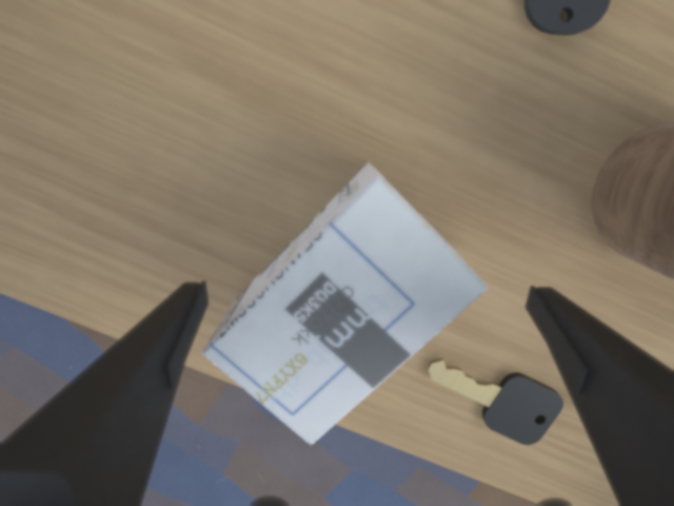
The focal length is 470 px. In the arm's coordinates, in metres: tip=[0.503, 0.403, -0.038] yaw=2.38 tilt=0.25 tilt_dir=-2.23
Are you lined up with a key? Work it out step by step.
Key: pixel (506, 402)
Where the gripper would land: (363, 261)
Offset right in the picture ≈ 0.051 m
Offset up in the picture ≈ -0.049 m
Picture right, in the arm's axes = (cos(yaw), sin(yaw)) = (cos(2.38), sin(2.38)) = (-0.724, 0.690)
Picture up, in the arm's axes = (-sin(yaw), cos(yaw)) = (-0.690, -0.724)
Move = offset right × picture right + offset up × picture up = 0.051 × (-0.724, 0.690) + (-0.049) × (-0.690, -0.724) = (-0.003, 0.071) m
Target = tip + move = (0.503, 0.403) + (-0.003, 0.071) = (0.500, 0.474) m
Length of the move = √((-0.003)² + 0.071²) = 0.071 m
Lined up (within 0.02 m)? 0.071 ≥ 0.02, so no
